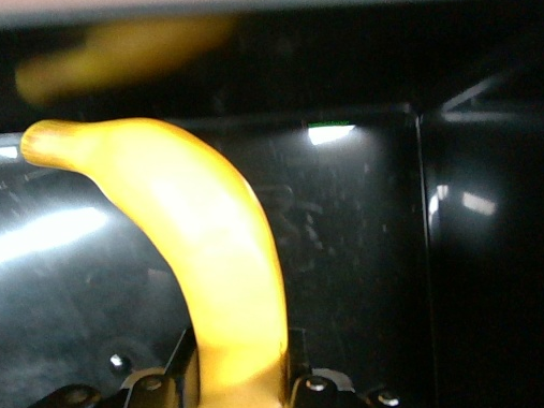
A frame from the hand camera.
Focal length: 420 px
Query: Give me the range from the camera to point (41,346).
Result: Looks like 188mm.
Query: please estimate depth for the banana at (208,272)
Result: 133mm from the camera.
